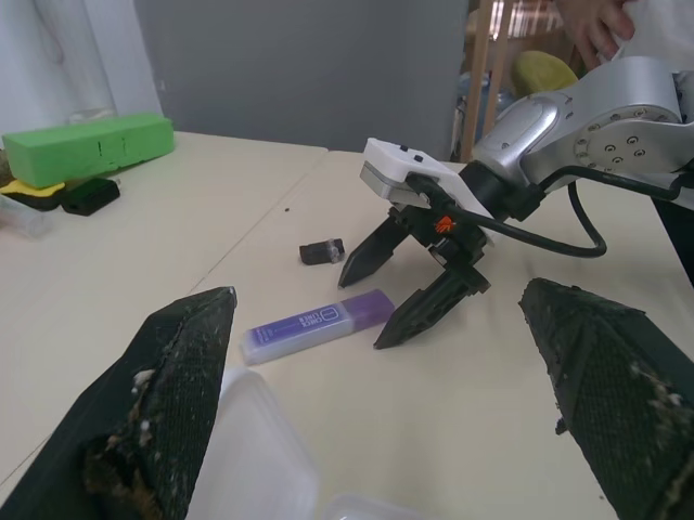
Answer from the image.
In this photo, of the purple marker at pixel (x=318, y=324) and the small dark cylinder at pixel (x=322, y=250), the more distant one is the small dark cylinder.
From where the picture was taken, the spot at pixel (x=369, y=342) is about 296 millimetres away.
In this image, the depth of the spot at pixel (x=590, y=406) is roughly 75 millimetres.
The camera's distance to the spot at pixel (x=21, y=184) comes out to 489 millimetres.
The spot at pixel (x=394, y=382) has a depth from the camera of 268 millimetres.
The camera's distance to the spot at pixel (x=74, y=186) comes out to 502 millimetres.
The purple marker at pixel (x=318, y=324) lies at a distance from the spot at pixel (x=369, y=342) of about 38 millimetres.
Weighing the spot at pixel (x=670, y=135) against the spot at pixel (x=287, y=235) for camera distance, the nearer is the spot at pixel (x=670, y=135).
